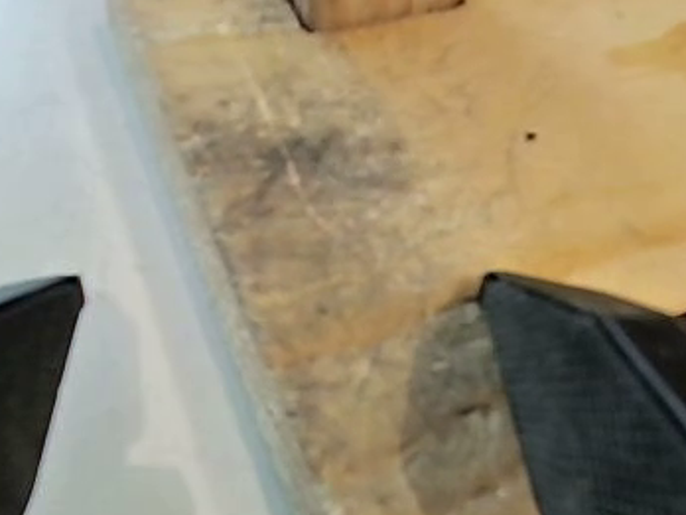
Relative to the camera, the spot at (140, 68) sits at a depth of 4.6 in.
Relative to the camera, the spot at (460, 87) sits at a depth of 5.0 in.
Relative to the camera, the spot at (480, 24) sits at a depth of 5.4 in.
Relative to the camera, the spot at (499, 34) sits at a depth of 5.4 in.
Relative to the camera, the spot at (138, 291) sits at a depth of 4.6 in.
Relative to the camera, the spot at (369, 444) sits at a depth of 3.5 in.
